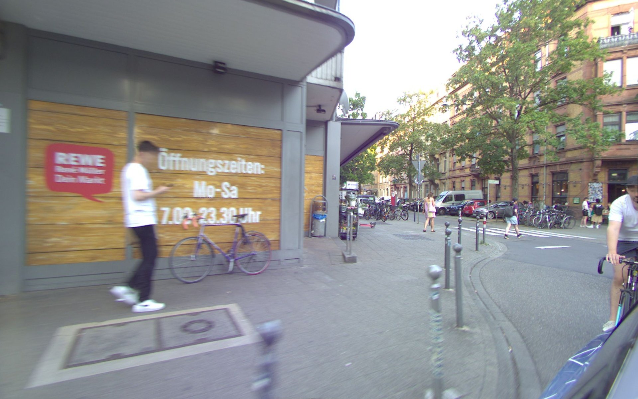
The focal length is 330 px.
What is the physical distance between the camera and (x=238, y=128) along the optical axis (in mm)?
5694

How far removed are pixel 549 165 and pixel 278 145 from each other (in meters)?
30.1

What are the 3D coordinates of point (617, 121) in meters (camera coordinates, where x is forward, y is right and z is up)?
(22.88, 20.98, 4.95)

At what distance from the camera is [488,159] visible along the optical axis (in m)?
27.0

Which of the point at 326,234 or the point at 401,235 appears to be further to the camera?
the point at 401,235

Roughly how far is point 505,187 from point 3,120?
38.0 m

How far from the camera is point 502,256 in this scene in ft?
27.2

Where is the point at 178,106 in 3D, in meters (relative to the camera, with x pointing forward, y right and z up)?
(5.22, -2.16, 1.36)

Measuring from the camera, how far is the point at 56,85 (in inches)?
178

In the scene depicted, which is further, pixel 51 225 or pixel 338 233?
pixel 338 233

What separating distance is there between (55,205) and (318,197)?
21.1 feet

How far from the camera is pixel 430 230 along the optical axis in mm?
13909

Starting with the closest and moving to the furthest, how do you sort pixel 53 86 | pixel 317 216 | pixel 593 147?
pixel 53 86 → pixel 317 216 → pixel 593 147

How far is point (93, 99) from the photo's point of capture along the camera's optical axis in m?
4.70

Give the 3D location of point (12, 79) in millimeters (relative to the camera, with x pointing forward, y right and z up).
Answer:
(4244, -3890, 1432)

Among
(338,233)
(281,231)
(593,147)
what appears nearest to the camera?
(281,231)

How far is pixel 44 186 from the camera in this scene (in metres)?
4.49

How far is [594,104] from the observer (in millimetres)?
21283

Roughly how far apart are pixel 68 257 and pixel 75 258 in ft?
0.25

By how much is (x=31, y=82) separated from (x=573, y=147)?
31.9 meters

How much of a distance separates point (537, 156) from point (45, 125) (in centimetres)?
3440

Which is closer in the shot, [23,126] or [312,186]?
[23,126]

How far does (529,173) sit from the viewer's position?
3031 cm
